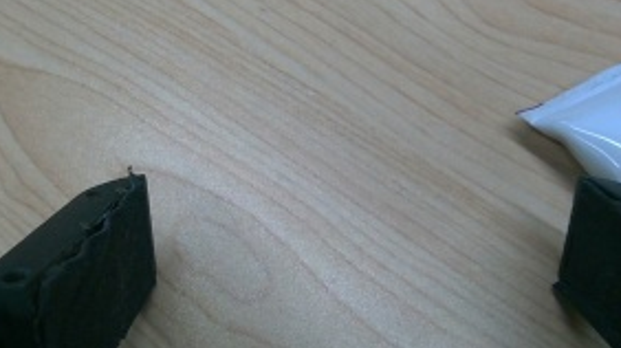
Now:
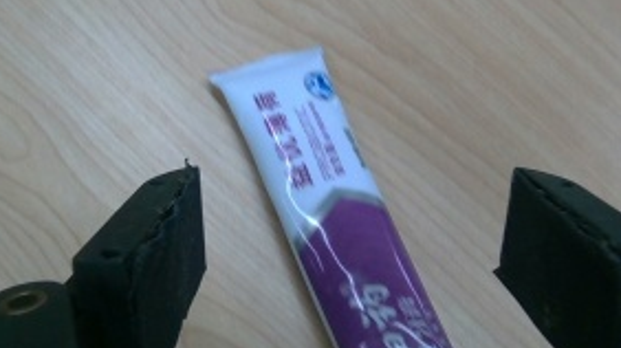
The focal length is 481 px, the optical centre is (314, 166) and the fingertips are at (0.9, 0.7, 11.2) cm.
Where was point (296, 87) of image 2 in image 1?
out of view
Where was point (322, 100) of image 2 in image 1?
out of view
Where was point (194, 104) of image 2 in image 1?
[502, 164]
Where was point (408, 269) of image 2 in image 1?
out of view
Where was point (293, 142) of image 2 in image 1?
out of view
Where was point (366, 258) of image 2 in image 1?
out of view
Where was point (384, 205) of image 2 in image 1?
out of view
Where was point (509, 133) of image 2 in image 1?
out of view
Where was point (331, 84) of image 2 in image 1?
out of view
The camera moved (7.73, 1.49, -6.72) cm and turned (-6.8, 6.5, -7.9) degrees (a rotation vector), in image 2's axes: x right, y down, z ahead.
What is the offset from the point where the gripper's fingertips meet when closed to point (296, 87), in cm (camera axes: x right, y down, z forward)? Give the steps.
Same point in image 1: out of view, so can't triangulate
Depth by eye ≈ 17.5 cm
Right of the camera = (x - centre x) * depth / focal length = (296 - 314) * 17.5 / 481 = -0.7 cm
Down from the camera = (y - centre y) * depth / focal length = (87 - 166) * 17.5 / 481 = -2.9 cm
Offset = (right, down, depth) - fingertips = (-0.7, -2.9, 17.5) - (0.9, 0.7, 11.2) = (-1.6, -3.6, 6.3) cm
Between the fingers? no
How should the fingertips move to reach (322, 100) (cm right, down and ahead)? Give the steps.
Same point in image 1: out of view, so can't triangulate
Depth by eye ≈ 17.5 cm
Right of the camera = (x - centre x) * depth / focal length = (322 - 314) * 17.5 / 481 = 0.3 cm
Down from the camera = (y - centre y) * depth / focal length = (100 - 166) * 17.5 / 481 = -2.4 cm
Offset = (right, down, depth) - fingertips = (0.3, -2.4, 17.5) - (0.9, 0.7, 11.2) = (-0.6, -3.1, 6.3) cm
Between the fingers? no
